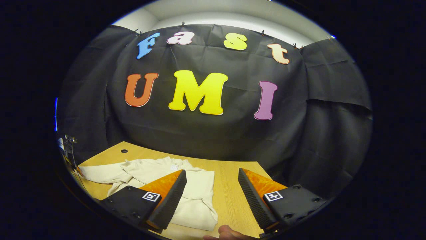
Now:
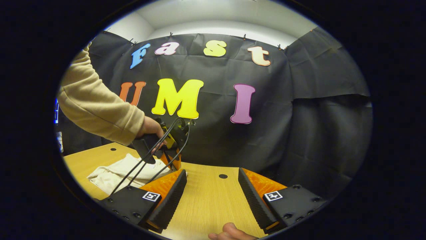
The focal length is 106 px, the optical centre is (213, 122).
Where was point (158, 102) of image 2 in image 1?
[177, 96]
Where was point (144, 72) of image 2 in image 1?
[156, 63]
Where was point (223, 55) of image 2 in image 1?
[245, 49]
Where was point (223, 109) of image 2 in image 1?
[248, 105]
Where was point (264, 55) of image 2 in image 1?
[283, 53]
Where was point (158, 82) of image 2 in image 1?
[175, 74]
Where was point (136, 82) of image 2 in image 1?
[146, 74]
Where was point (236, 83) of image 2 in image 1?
[261, 80]
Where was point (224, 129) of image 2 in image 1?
[247, 125]
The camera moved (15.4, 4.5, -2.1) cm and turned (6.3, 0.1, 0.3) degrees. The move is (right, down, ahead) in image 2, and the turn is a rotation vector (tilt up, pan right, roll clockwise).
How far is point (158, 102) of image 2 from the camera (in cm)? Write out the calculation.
In image 1: (177, 96)
Lens distortion: too large to triangulate
Depth ≈ 68.0 cm
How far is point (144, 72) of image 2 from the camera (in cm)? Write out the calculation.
In image 1: (156, 63)
Lens distortion: too large to triangulate
Depth ≈ 67.3 cm
